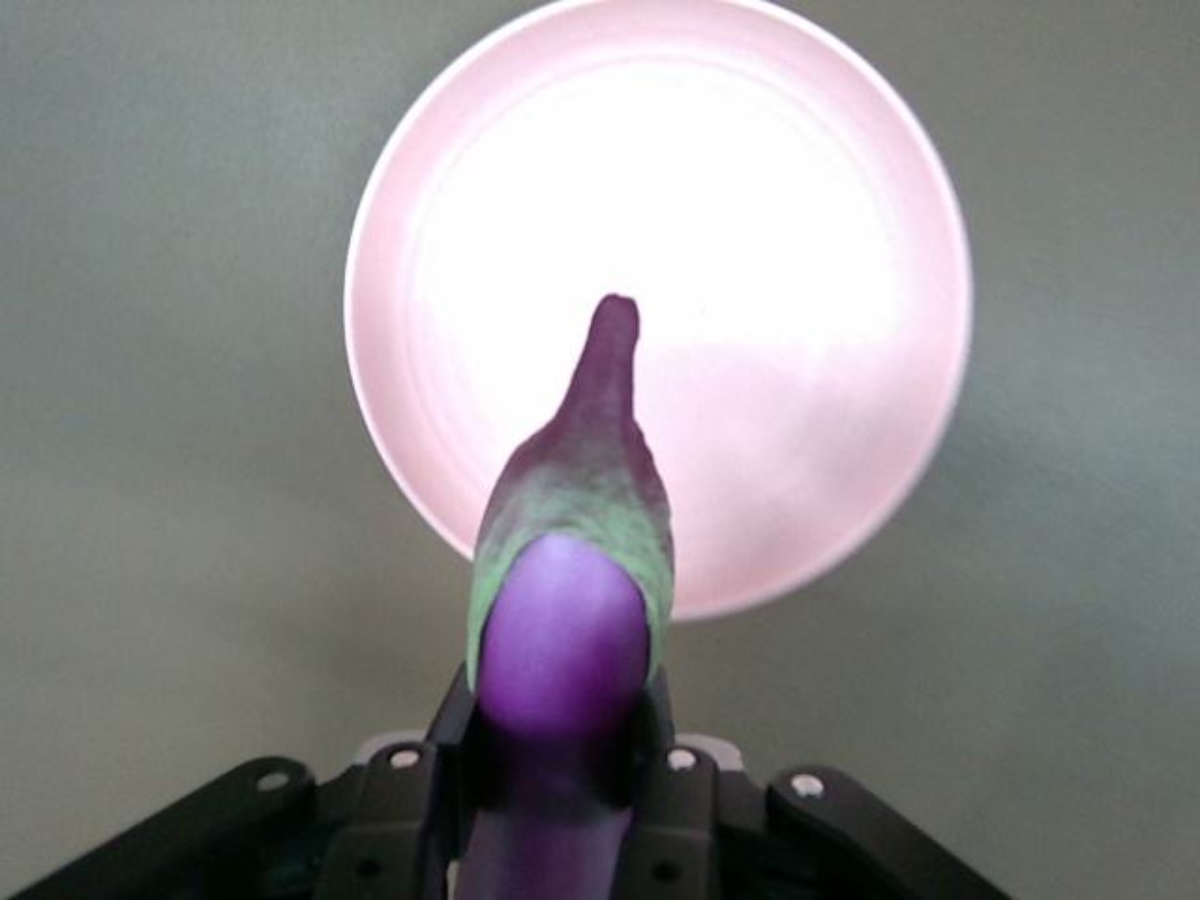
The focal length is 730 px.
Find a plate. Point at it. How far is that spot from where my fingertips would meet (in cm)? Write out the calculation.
Where the fingertips would meet: at (560, 732), depth: about 16.4 cm
Plate: at (702, 160), depth: about 24.1 cm
Ahead = object depth - fingertip depth = 24.1 - 16.4 = 7.7 cm
Right of the fingertips: about 4.2 cm
Down from the fingertips: about -16.1 cm
Straight-line distance = sqrt(ahead^2 + right^2 + down^2) = sqrt(7.7^2 + 4.2^2 + (-16.1)^2) = 18.3 cm
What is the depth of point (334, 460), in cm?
27.4
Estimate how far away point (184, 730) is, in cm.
30.3
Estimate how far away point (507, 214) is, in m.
0.25
